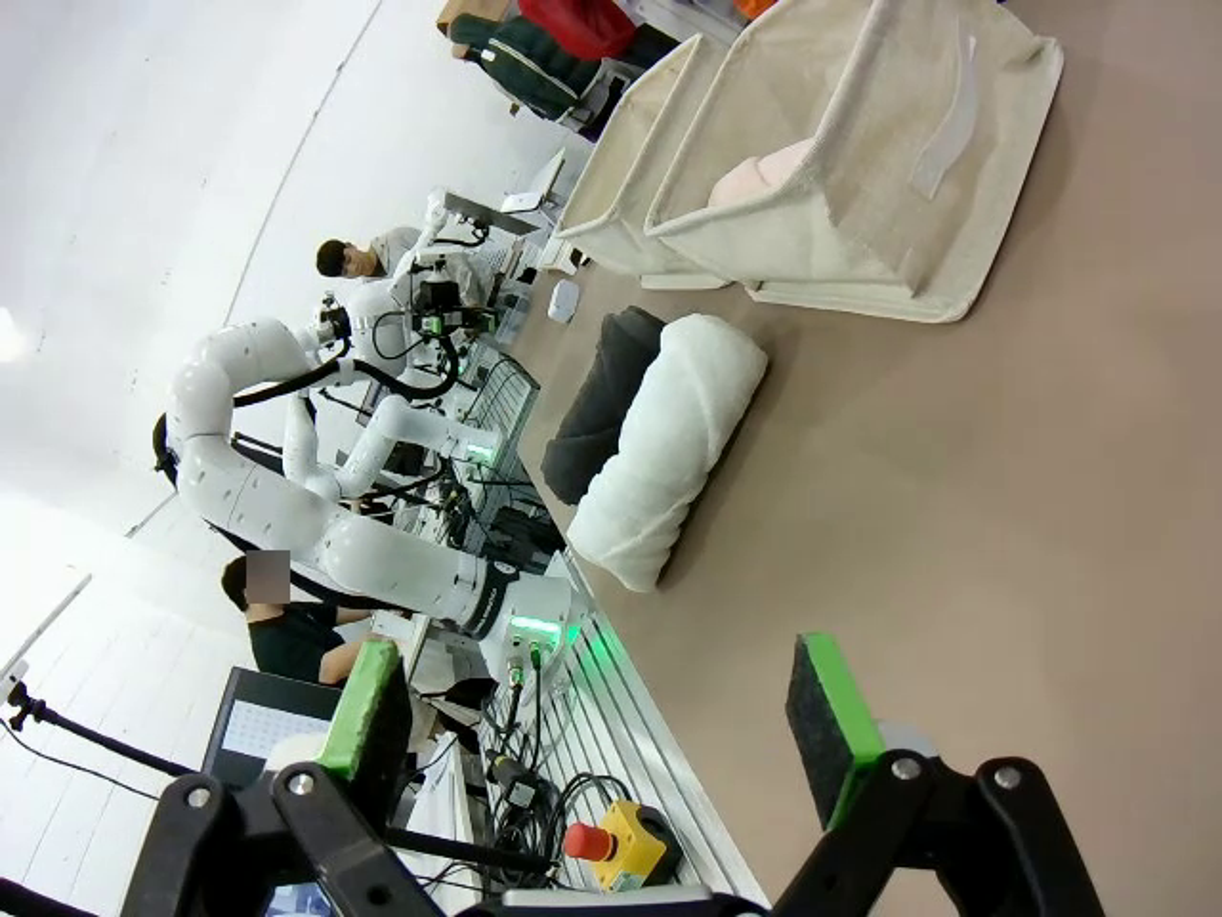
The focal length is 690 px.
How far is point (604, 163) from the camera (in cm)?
81.9
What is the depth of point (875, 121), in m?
0.295
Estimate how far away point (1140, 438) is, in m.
0.227
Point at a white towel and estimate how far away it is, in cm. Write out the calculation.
Pixel: (701, 381)
Endpoints: (605, 568), (727, 325)
Span in pixels = sqrt((727 - 605)^2 + (568 - 325)^2) = 272 px
Actual span: about 20.3 cm
Distance = focal length * actual span / span in pixels = 690 * 20.3 / 272 = 51.5 cm
